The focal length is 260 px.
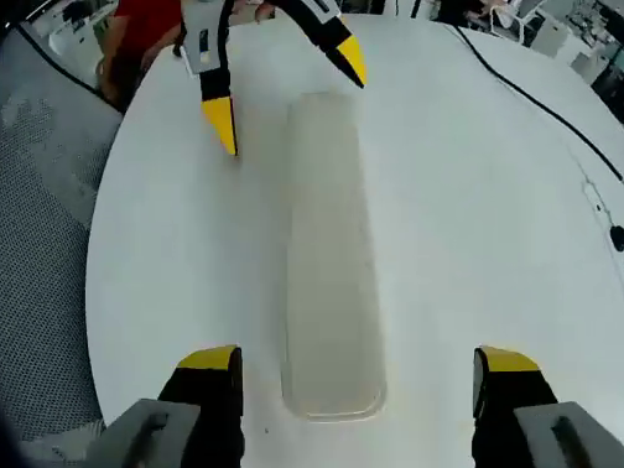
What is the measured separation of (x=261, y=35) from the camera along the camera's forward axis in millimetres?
342

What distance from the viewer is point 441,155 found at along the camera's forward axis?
0.214 meters

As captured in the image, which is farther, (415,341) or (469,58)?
(469,58)

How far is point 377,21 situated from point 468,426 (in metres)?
0.593

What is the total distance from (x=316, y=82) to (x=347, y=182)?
0.158 m

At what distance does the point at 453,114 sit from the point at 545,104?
0.822ft

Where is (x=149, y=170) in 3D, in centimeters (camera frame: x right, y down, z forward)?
(-16.9, -6.4, 22.6)

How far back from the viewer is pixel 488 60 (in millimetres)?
318

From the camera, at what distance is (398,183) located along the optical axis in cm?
20.2

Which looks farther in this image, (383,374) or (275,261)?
(275,261)

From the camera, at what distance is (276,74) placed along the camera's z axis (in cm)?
27.7

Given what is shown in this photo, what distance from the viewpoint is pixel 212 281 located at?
0.577ft

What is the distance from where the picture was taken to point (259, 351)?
15.5cm

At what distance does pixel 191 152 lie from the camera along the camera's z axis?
22.9 cm

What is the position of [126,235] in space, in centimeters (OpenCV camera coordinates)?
(-17.2, 0.1, 19.6)

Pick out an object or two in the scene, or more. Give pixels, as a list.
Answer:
- cable (618, 233)

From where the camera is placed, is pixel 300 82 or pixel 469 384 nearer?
pixel 469 384

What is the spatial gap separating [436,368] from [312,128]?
211 millimetres
